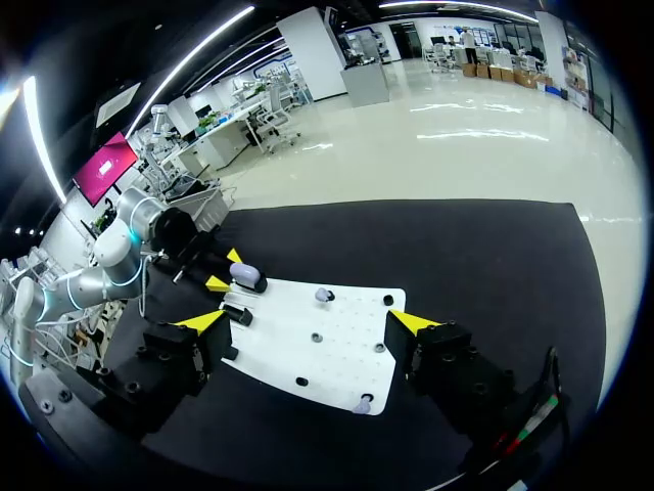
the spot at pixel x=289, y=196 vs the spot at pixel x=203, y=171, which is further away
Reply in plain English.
Ranking the spot at pixel x=289, y=196 and the spot at pixel x=203, y=171 by depth, the farther comes out as the spot at pixel x=203, y=171.
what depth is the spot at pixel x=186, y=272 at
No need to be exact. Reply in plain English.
The distance from the camera to the spot at pixel x=186, y=272 is 33 cm.
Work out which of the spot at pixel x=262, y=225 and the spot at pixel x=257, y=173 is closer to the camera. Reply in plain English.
When the spot at pixel x=262, y=225 and the spot at pixel x=257, y=173 are compared by distance to the camera, the closer is the spot at pixel x=262, y=225.
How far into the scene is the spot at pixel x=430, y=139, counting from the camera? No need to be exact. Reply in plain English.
The spot at pixel x=430, y=139 is at a depth of 184 cm.
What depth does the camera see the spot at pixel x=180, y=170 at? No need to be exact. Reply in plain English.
From where the picture was taken, the spot at pixel x=180, y=170 is about 367 cm away.
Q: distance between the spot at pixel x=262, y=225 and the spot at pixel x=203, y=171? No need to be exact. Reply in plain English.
The segment joining the spot at pixel x=262, y=225 and the spot at pixel x=203, y=171 has a length of 463 cm.
